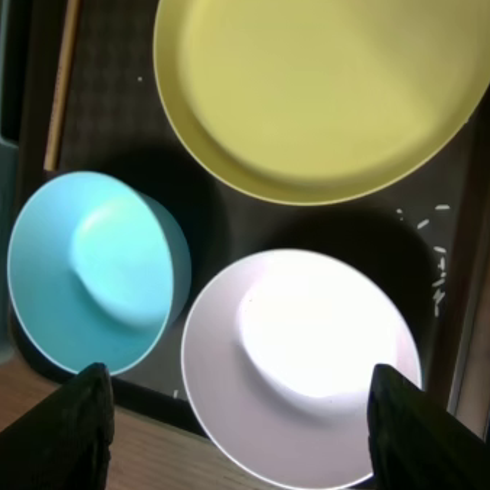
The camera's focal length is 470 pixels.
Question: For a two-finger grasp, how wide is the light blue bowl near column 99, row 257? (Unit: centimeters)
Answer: approx. 11 centimeters

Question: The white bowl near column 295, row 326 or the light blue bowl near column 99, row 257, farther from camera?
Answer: the light blue bowl

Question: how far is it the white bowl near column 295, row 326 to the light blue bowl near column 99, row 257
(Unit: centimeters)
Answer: approx. 14 centimeters

